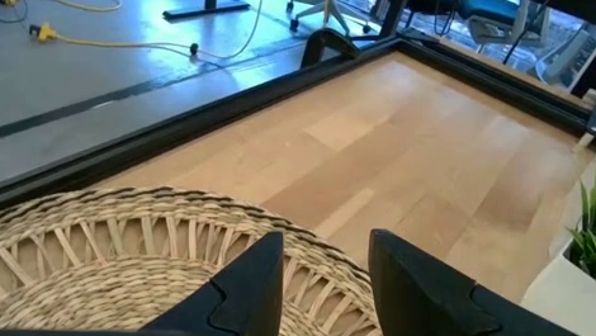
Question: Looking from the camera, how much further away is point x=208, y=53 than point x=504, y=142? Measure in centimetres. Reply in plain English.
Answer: The depth gap between point x=504, y=142 and the farther point x=208, y=53 is 197.0 centimetres.

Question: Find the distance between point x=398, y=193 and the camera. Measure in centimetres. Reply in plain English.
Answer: Point x=398, y=193 sits 40.4 centimetres from the camera.

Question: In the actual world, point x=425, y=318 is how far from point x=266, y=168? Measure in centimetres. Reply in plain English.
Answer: Point x=266, y=168 lies at a distance from point x=425, y=318 of about 31.9 centimetres.

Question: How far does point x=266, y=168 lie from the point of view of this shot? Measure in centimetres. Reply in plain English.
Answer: The range from the camera to point x=266, y=168 is 38.5 centimetres.

